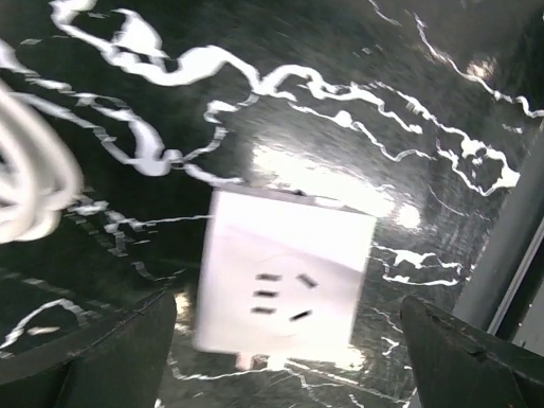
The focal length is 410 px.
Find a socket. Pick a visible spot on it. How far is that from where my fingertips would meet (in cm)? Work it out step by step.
Where the fingertips would meet: pixel (288, 308), depth ≈ 14.9 cm
Socket: pixel (286, 255), depth ≈ 14.8 cm
Ahead = object depth − fingertip depth = 14.8 − 14.9 = -0.1 cm
Right of the fingertips ≈ -0.1 cm
Down from the fingertips ≈ -1.9 cm
Distance = √(ahead² + right² + down²) = √((-0.1)² + (-0.1)² + (-1.9)²) = 1.9 cm
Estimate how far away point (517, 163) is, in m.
0.220
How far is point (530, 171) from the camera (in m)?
0.225
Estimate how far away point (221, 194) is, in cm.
14.0
